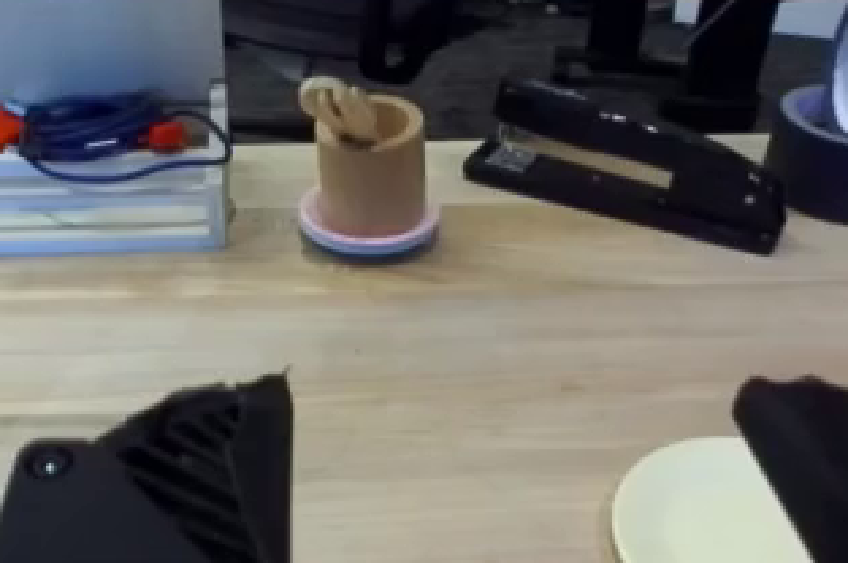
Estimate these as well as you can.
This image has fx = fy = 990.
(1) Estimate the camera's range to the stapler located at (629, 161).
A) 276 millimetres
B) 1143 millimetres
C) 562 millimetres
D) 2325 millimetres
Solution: C
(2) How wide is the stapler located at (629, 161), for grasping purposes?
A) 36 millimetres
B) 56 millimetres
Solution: B
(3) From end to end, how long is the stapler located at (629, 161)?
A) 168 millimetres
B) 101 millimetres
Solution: A
